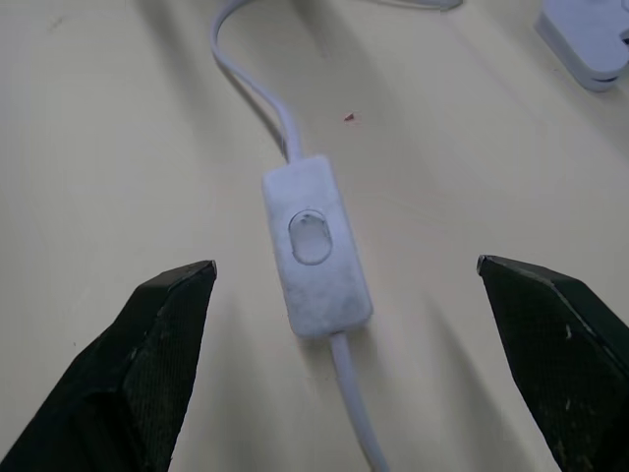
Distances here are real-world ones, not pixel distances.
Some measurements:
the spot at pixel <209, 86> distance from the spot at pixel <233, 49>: 2.8 cm.
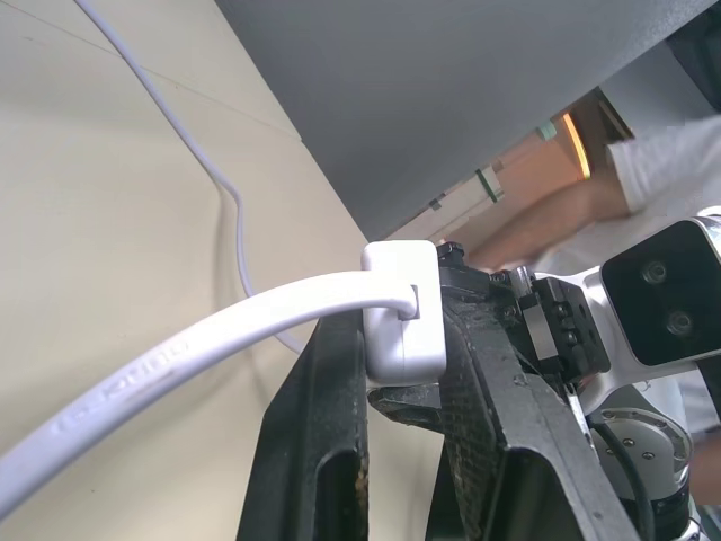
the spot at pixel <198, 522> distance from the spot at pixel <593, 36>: 71.8 cm.
